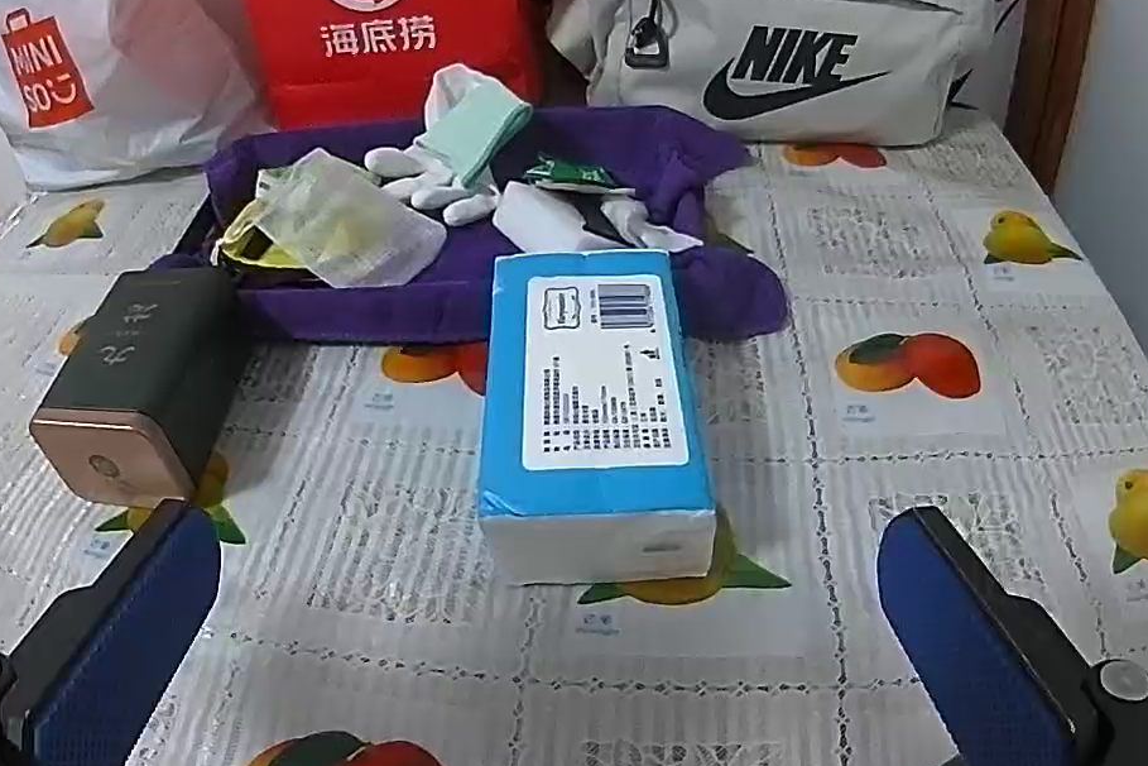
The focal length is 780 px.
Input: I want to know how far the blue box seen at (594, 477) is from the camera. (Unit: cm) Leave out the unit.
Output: 28.6
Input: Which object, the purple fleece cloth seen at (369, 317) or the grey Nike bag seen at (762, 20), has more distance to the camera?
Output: grey Nike bag
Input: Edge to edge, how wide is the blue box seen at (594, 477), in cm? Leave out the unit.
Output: 8.6
